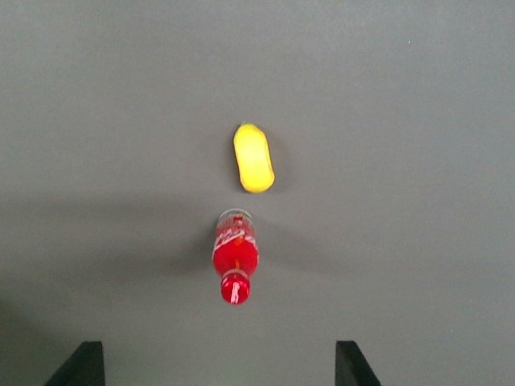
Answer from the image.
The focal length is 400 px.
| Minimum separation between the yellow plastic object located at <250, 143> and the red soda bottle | 34 mm |
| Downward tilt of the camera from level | 75° |
